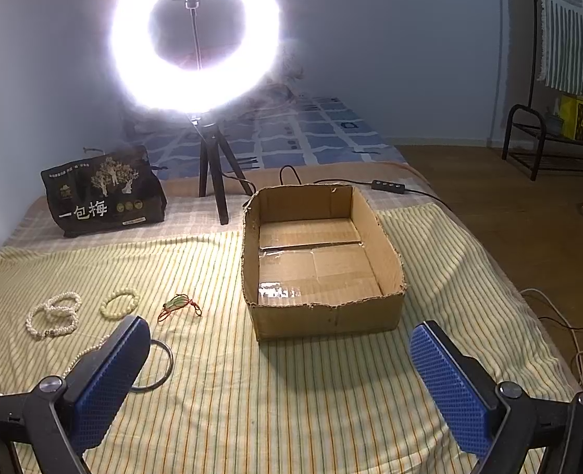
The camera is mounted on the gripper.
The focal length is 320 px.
Measure the point at x=452, y=255 to the point at x=385, y=390, straight line. Use centimetres. Roughly is fine.
Answer: 25 centimetres or so.
Measure the point at x=387, y=75 to the point at x=58, y=56, straight line. Use centimetres. Roughly is fine.
Answer: 168 centimetres or so.
Measure the point at x=161, y=458 to the point at x=354, y=49, straight line. Use centimetres. Roughly is fine.
Answer: 191 centimetres or so.
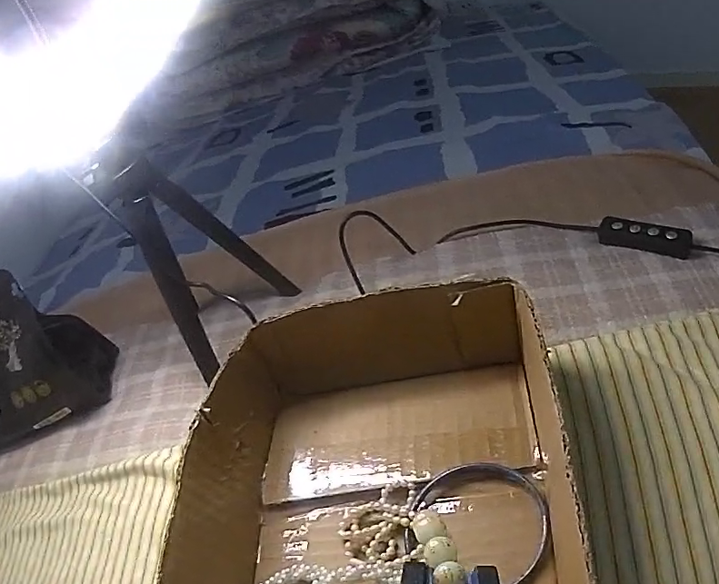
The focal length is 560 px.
Measure the point at x=521, y=99 to the point at x=181, y=262, straight line. Use centimetres. Roughly is fine.
Answer: 48 centimetres or so.
Measure the point at x=594, y=133 to the point at x=633, y=320, straight line. Use centimetres. Roughly is fine.
Answer: 33 centimetres or so.
Measure the point at x=665, y=77 to the point at x=393, y=580, straight line. Use centimetres. Roughly is fine.
Answer: 170 centimetres or so.
